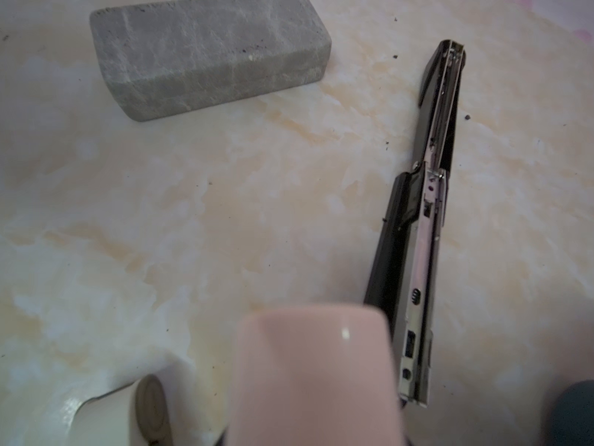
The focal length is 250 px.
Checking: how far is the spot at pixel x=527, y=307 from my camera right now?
0.17 m

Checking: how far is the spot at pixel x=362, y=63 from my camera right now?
0.24 m

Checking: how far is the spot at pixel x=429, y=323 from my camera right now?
0.13 m

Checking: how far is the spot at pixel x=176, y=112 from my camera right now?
0.19 m

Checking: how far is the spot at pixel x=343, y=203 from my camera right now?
0.18 m

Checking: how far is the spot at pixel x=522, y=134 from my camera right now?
0.23 m

